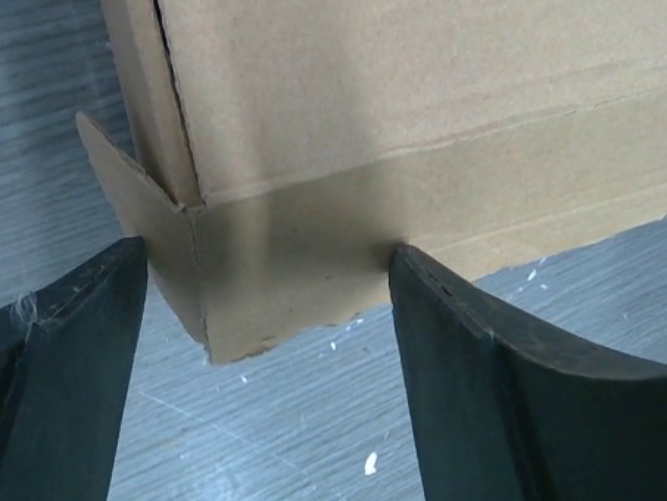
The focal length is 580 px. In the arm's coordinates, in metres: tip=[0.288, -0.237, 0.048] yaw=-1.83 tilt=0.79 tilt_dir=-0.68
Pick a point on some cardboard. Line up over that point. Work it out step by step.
Cardboard: at (452, 40)
Going straight down, the gripper lands at: (263, 248)
Offset right in the image: about 0.033 m
Offset up in the image: about 0.051 m
Image right, in the arm's axes = (cos(yaw), sin(yaw)) = (cos(-1.83), sin(-1.83)) = (-0.256, -0.967)
Image up, in the arm's axes = (-sin(yaw), cos(yaw)) = (0.967, -0.256)
Move = offset right * image right + offset up * image up = 0.033 * (-0.256, -0.967) + 0.051 * (0.967, -0.256) = (0.041, -0.045) m
Goal = tip + move = (0.288, -0.237) + (0.041, -0.045) = (0.329, -0.282) m
Distance to move = sqrt(0.041^2 + (-0.045)^2) = 0.061 m
Lined up already (within 0.02 m)? 0.061 >= 0.02, so no
